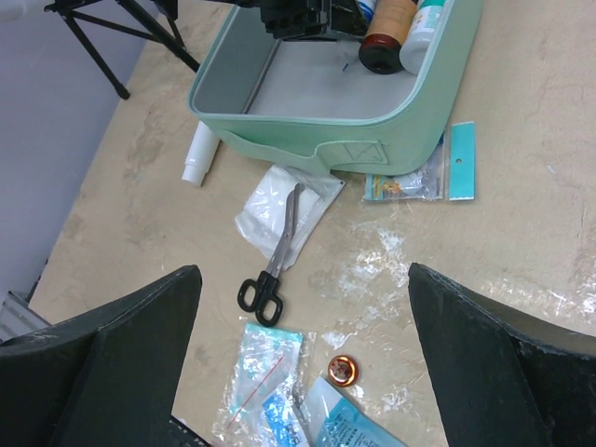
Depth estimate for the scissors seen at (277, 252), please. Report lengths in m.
0.377

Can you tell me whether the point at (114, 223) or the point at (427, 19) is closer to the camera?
point at (427, 19)

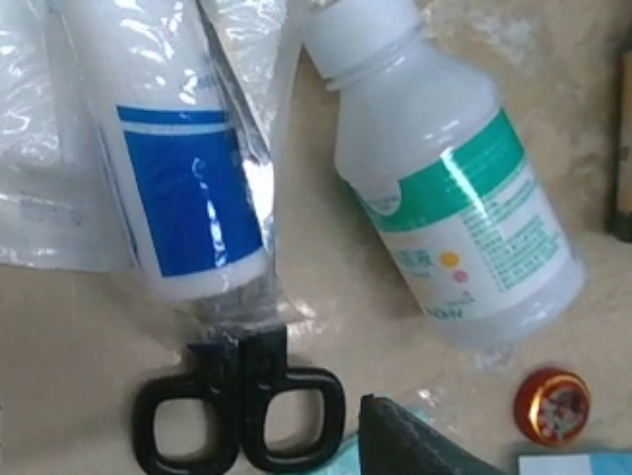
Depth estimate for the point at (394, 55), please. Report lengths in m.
0.193

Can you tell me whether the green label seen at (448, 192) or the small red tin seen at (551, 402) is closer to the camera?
green label

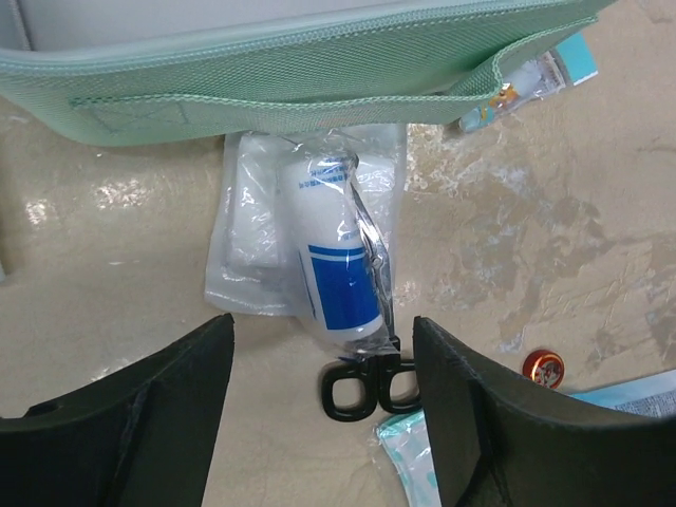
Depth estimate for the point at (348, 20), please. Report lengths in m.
0.116

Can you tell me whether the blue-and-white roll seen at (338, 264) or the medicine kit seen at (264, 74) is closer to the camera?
medicine kit

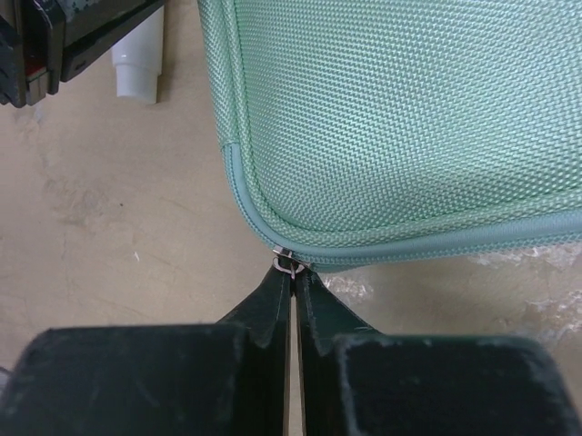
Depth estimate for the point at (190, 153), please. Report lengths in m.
0.247

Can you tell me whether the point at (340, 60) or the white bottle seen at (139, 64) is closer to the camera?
point at (340, 60)

